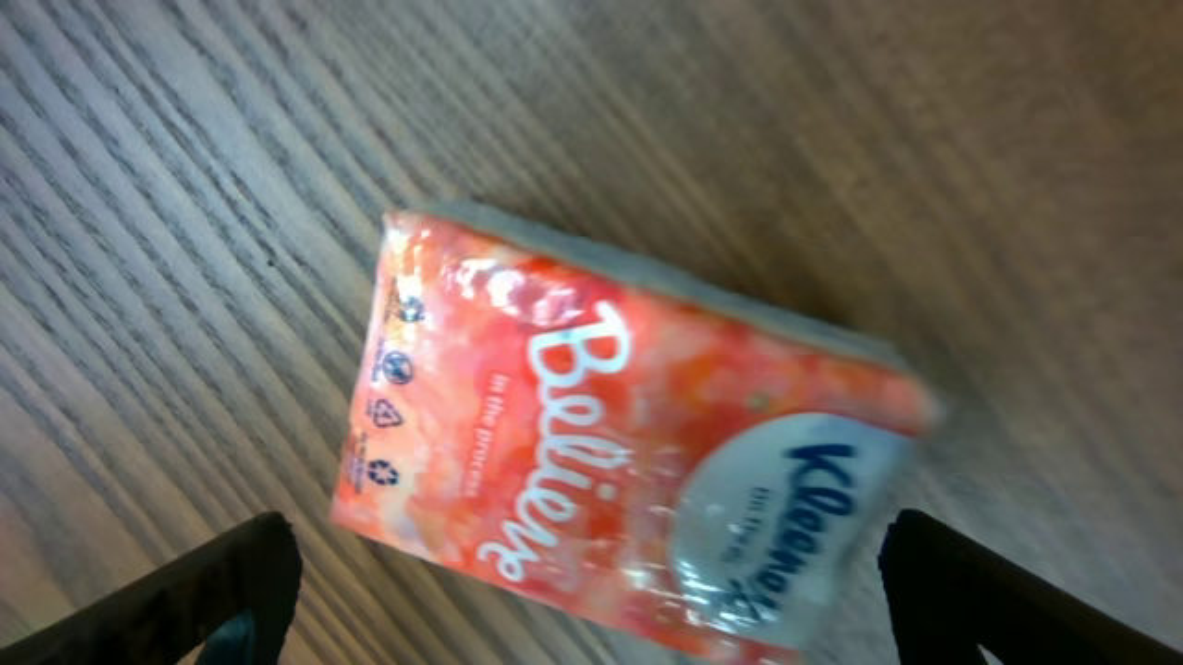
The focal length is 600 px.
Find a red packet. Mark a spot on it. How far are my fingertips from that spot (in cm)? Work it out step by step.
Where the fingertips would meet: at (586, 546), depth ≈ 9.5 cm
Red packet: at (631, 440), depth ≈ 7.5 cm
Forward = object depth − fingertip depth = 7.5 − 9.5 = -2.0 cm
Right of the fingertips ≈ 0.6 cm
Down from the fingertips ≈ -2.0 cm
Total distance = √(forward² + right² + down²) = √((-2.0)² + 0.6² + (-2.0)²) = 2.9 cm
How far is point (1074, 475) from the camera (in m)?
0.101
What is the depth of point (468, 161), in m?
0.100
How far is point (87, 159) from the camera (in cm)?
10.8
